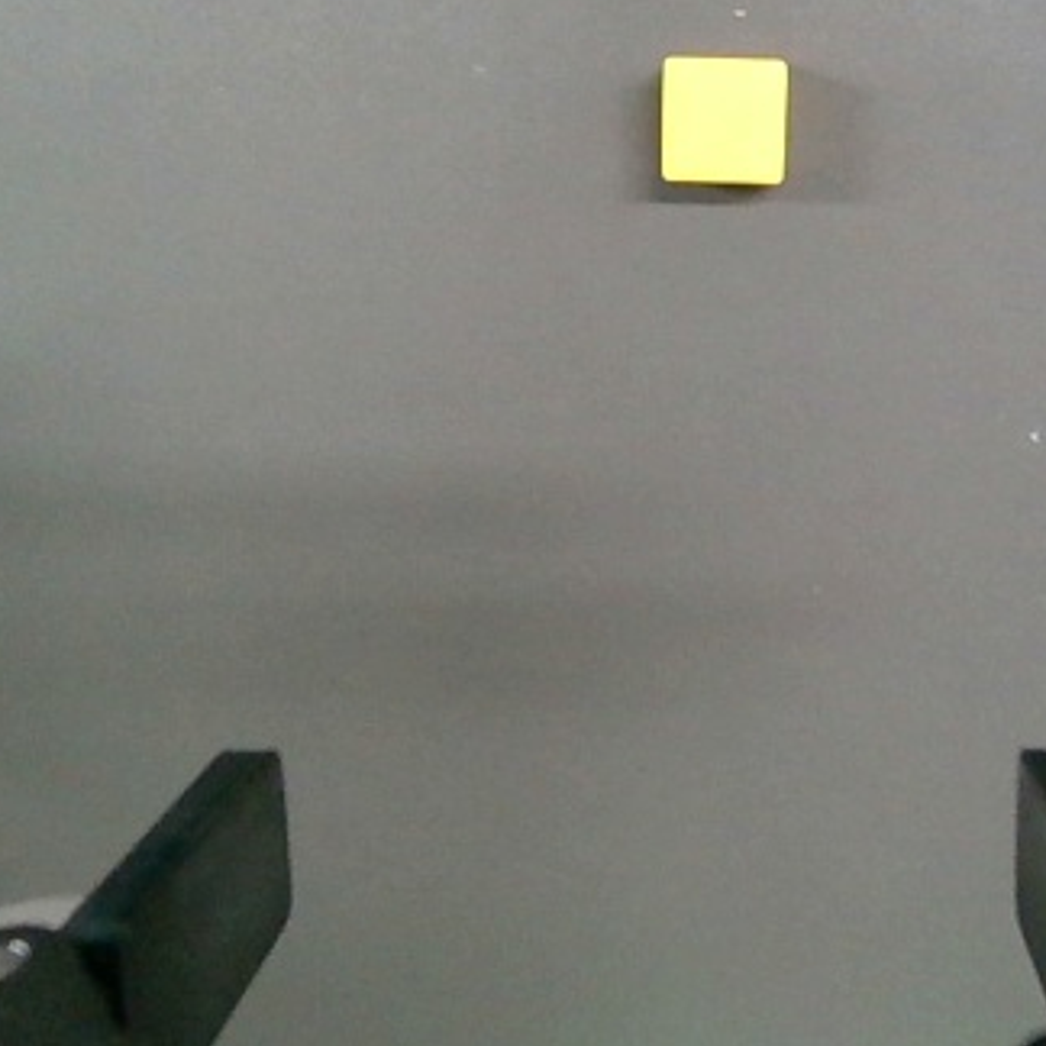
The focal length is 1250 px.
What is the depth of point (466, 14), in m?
0.56
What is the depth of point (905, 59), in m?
0.55
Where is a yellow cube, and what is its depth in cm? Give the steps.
Pixel: (724, 104)
Edges: (663, 121), (786, 121)
Apparent span = 786 - 663 = 123 px
Real span ≈ 5.0 cm
Depth = focal length × real span / apparent span = 1250 × 5.0 / 123 = 50.8 cm
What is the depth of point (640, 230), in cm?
56.9
